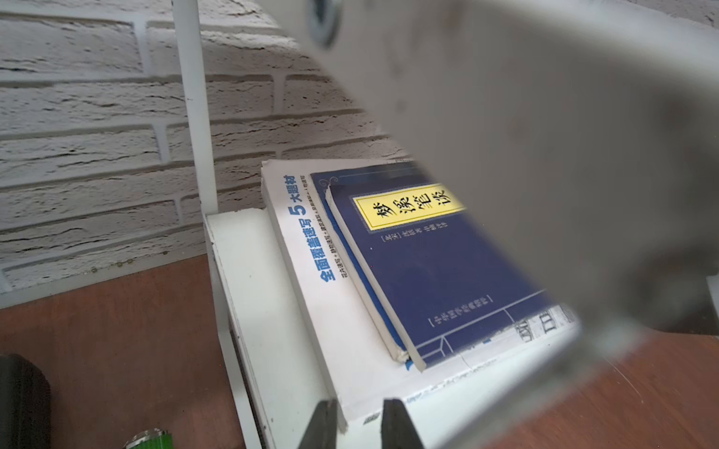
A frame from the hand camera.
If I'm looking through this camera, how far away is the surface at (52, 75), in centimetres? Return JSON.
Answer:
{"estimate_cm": 27.0}
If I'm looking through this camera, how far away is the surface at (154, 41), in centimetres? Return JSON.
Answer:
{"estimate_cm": 29.4}
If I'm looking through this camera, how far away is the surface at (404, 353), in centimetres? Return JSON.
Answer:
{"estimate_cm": 16.5}
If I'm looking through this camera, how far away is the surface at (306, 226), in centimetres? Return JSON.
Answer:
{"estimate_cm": 21.4}
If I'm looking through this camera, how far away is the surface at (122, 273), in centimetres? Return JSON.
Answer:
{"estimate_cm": 39.6}
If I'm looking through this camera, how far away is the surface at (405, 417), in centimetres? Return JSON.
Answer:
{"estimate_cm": 8.1}
